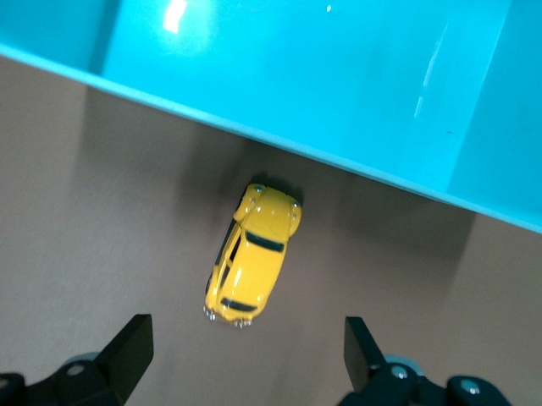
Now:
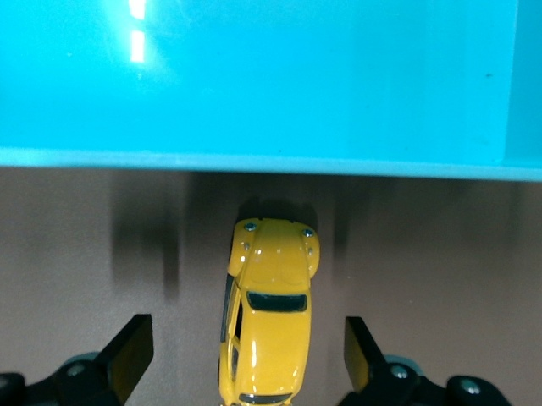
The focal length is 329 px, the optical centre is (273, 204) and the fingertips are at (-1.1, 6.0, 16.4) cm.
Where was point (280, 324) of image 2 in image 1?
[263, 257]
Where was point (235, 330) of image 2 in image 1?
[230, 254]
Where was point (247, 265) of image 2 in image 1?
[250, 214]
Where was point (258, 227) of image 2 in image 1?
[263, 191]
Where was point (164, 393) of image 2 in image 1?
[163, 291]
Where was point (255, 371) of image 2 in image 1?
[236, 284]
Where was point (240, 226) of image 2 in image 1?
[252, 186]
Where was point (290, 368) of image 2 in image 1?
[261, 289]
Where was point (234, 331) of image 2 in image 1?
[229, 255]
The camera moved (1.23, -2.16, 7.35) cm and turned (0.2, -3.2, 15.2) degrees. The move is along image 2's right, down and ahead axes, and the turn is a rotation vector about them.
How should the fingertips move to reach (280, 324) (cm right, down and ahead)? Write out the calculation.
Match in image 1: (263, 257)
Lens distortion: small
Without the rotation = (263, 257) rotated by (-0.2, 3.2, -15.2) degrees = (296, 257)
Shift in y = 257 - 324 = -67 px
Pixels from centre = 257 - 204 = 53 px
Depth = (focal length * move down - pixels from centre * move ahead) / shift = (329 * (-2.16) - 53 * 7.35) / (-67) = (-710.64 - 389.55) / (-67) = -1100.19 / (-67) = 16.4 cm
Right of the camera = (x - centre x) * depth / focal length = (280 - 273) * 16.4 / 329 = 0.3 cm
Down from the camera = (y - centre y) * depth / focal length = (324 - 204) * 16.4 / 329 = 6.0 cm
Offset = (right, down, depth) - fingertips = (0.3, 6.0, 16.4) - (-1.1, 6.0, 16.4) = (1.4, 0.0, 0.0) cm
Between the fingers? yes
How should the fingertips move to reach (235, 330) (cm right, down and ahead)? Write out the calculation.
Match in image 1: (230, 254)
Lens distortion: small
Without the rotation = (230, 254) rotated by (-0.2, 3.2, -15.2) degrees = (263, 262)
Shift in y = 262 - 330 = -68 px
Pixels from centre = 262 - 204 = 58 px
Depth = (focal length * move down - pixels from centre * move ahead) / shift = (329 * (-2.16) - 58 * 7.35) / (-68) = (-710.64 - 426.3) / (-68) = -1136.94 / (-68) = 16.7 cm
Right of the camera = (x - centre x) * depth / focal length = (235 - 273) * 16.7 / 329 = -1.9 cm
Down from the camera = (y - centre y) * depth / focal length = (330 - 204) * 16.7 / 329 = 6.4 cm
Offset = (right, down, depth) - fingertips = (-1.9, 6.4, 16.7) - (-1.1, 6.0, 16.4) = (-0.8, 0.4, 0.3) cm
Between the fingers? yes
